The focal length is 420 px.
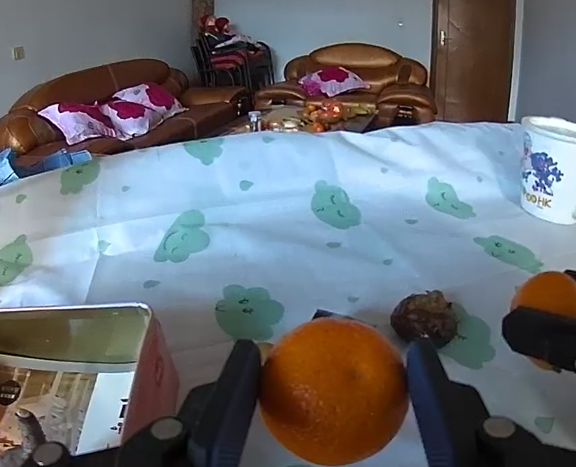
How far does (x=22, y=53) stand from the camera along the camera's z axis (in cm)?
220.2

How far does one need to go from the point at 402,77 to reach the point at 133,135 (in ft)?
7.98

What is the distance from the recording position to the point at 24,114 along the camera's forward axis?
207.6cm

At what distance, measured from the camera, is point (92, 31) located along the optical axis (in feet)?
9.20

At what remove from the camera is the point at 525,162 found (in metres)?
0.38

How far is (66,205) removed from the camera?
36.1cm

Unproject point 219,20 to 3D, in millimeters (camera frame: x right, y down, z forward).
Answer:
(-773, -2245, 3913)

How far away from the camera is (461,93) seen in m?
3.87

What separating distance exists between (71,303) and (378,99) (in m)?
3.23

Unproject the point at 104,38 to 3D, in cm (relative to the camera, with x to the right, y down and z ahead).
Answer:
(-157.7, -162.8, 295.0)

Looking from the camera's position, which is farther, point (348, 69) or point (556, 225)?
point (348, 69)

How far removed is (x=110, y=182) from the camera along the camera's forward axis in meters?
0.38

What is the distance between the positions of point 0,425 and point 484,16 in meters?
4.57

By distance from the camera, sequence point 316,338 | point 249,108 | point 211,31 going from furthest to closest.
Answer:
1. point 211,31
2. point 249,108
3. point 316,338

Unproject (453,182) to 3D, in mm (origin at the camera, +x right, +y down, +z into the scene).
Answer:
(180, -57, 422)

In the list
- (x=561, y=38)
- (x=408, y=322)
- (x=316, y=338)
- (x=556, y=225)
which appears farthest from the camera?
(x=561, y=38)

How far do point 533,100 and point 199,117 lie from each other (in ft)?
9.91

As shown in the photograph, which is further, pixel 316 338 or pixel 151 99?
pixel 151 99

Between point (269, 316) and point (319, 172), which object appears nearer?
point (269, 316)

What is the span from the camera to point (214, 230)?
0.36 meters

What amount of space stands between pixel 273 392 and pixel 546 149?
1.196ft

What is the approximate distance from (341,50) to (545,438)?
397.3cm

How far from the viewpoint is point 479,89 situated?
12.453 feet
